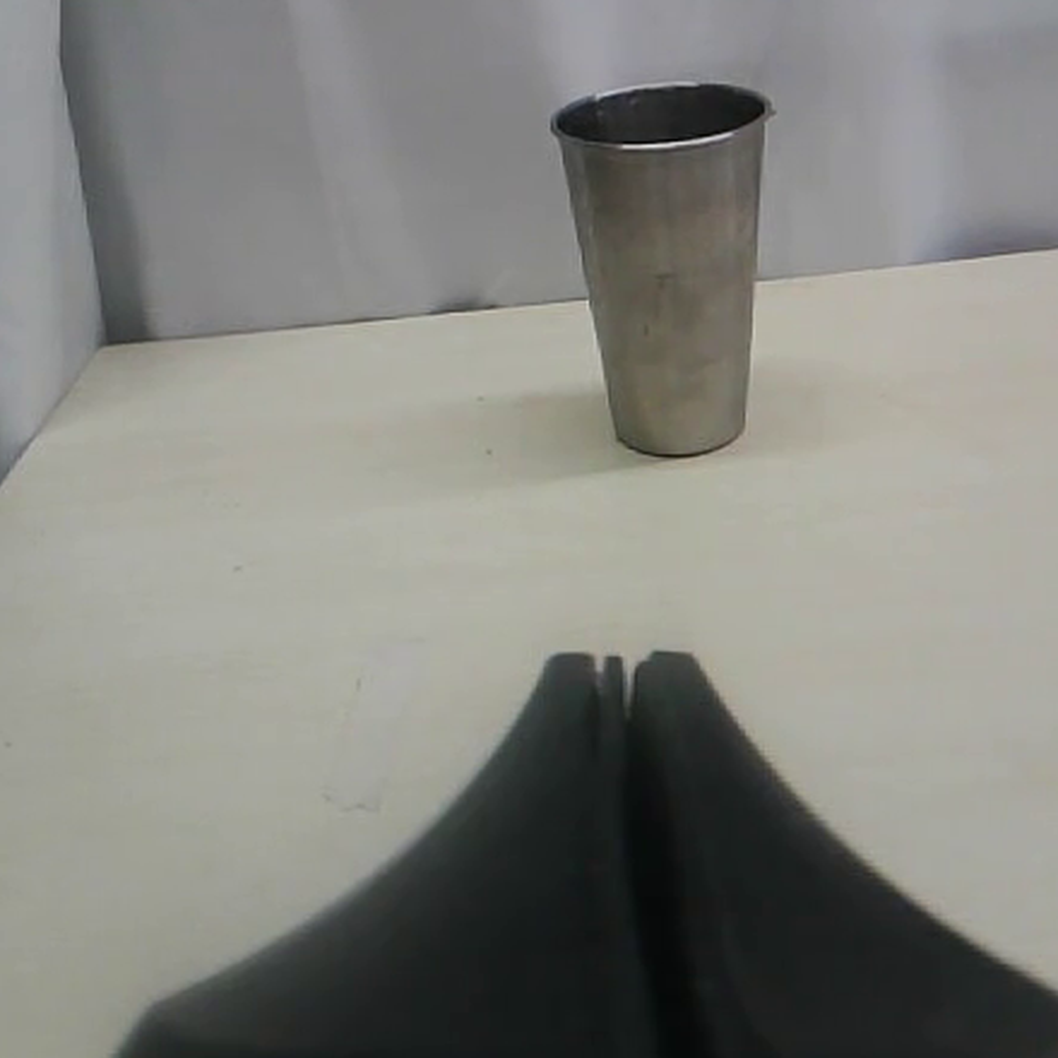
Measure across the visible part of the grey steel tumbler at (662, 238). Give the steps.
Physical size ≈ 15.8 cm
Edge pixels: (662, 85), (662, 453)
Size in the image = 453 − 85 = 368 px
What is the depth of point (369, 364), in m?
0.629
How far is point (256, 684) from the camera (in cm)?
41.1
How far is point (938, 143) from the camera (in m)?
0.647
